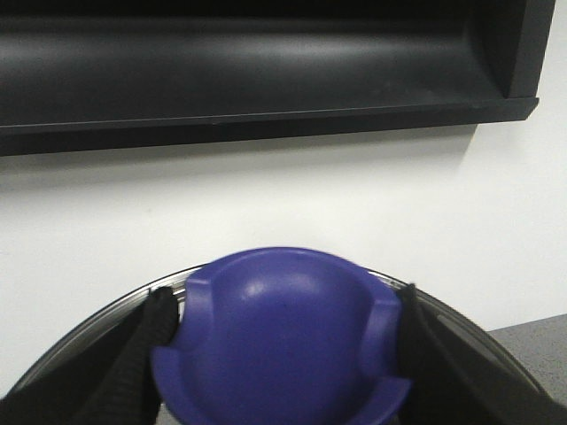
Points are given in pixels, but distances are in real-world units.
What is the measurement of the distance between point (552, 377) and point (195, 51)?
20.77 inches

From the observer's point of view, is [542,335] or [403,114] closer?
[403,114]

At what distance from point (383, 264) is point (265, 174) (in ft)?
0.604

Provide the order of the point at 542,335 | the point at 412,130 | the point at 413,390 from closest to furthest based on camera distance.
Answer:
the point at 413,390 < the point at 412,130 < the point at 542,335

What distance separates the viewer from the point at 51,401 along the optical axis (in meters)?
0.064

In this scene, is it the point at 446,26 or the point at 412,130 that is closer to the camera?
the point at 446,26

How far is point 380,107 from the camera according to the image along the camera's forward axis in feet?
1.287

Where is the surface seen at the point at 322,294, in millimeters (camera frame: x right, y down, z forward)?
(10, 27, 118)

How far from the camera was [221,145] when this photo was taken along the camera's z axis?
42.4cm

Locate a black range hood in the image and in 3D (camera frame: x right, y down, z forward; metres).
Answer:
[265,71], at (-0.016, -0.107, 0.379)

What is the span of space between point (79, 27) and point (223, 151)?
0.515 ft

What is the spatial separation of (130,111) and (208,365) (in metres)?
0.287

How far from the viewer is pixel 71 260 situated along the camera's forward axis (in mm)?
408

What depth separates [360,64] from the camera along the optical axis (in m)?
0.404

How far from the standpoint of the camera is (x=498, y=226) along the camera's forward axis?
551mm

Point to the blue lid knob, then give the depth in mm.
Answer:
(284,346), 112 mm

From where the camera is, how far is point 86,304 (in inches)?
16.63

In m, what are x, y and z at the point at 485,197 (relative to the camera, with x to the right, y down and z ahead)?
(0.244, 0.002, 0.534)

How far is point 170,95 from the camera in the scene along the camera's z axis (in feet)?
1.169
